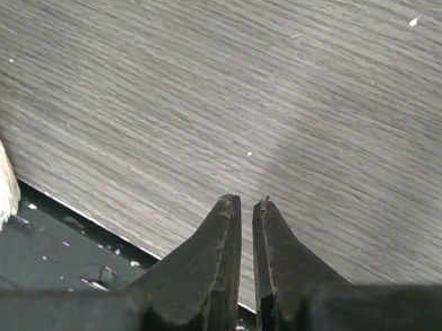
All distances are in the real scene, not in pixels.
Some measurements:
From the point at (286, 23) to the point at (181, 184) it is 7.7 centimetres.
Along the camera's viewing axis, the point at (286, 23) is 18.4 centimetres out.
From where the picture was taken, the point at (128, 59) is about 20.5 centimetres away.
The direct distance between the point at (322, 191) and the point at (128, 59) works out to 9.6 centimetres.
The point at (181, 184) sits 20.4 centimetres from the camera.
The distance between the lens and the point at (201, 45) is 19.5 centimetres.
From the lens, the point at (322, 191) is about 18.6 centimetres away.
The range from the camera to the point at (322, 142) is 18.4 centimetres.
